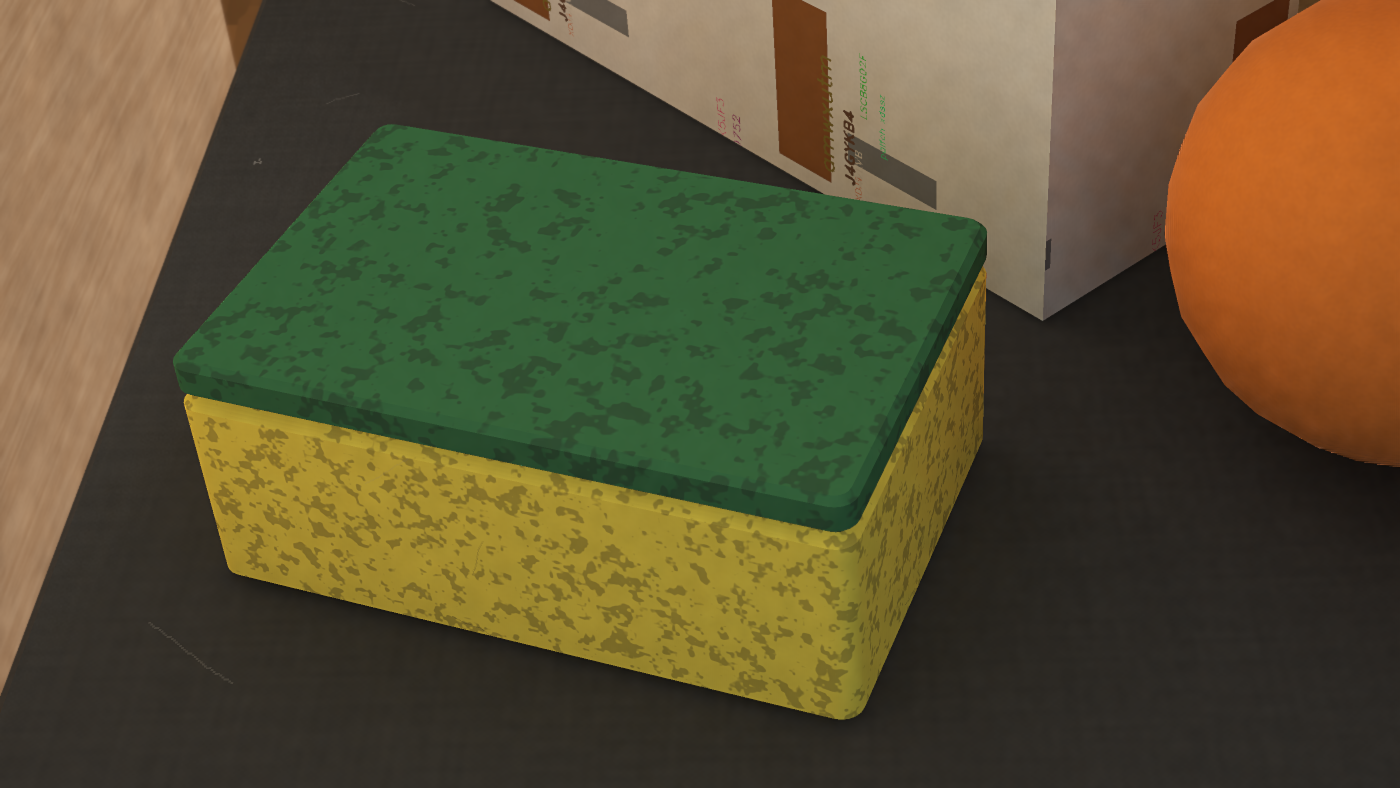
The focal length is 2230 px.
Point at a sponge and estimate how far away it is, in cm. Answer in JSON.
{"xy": [600, 409], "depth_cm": 28.4}
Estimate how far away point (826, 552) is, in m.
0.274
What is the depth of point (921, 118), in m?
0.358
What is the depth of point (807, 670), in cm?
28.8
